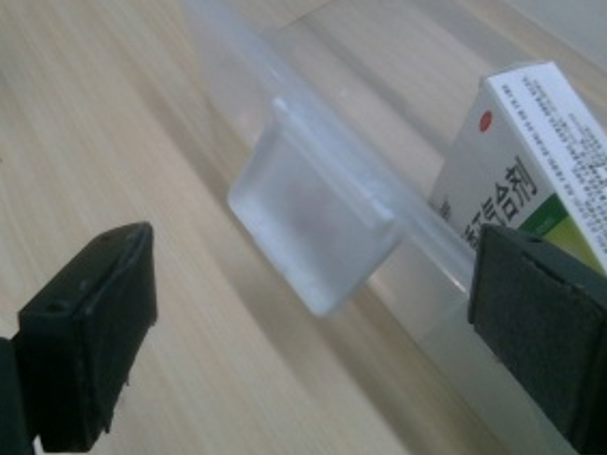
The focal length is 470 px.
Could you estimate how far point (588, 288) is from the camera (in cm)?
7.5

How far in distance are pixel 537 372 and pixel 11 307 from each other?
24.8 centimetres

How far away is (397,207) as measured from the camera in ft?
0.49

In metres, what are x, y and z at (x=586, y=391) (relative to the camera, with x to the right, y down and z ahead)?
(0.042, 0.024, 0.073)

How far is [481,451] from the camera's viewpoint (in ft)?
0.69

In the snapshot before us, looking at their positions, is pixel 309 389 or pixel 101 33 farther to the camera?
pixel 101 33

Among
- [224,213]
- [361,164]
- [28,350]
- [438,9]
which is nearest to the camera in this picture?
[28,350]

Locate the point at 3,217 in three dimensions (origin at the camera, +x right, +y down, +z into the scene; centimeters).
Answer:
(-17.6, -0.6, 26.0)

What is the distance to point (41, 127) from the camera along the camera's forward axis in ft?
0.94

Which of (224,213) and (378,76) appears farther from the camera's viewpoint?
(378,76)

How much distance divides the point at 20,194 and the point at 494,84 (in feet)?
0.85

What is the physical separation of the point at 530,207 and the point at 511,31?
19.8 centimetres

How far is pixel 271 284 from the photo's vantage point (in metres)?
0.24

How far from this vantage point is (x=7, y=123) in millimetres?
289

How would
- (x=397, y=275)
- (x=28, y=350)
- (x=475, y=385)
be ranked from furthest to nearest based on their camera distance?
(x=397, y=275), (x=475, y=385), (x=28, y=350)

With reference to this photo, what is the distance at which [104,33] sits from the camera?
32.2 centimetres

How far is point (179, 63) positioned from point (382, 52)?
136mm

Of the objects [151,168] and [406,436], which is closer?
[406,436]

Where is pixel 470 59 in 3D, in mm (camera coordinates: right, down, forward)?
(107, -108, 305)

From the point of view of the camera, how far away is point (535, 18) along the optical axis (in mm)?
319

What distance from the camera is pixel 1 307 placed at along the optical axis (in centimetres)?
23.6

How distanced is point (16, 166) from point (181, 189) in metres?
0.11

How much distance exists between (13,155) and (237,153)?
0.14 metres
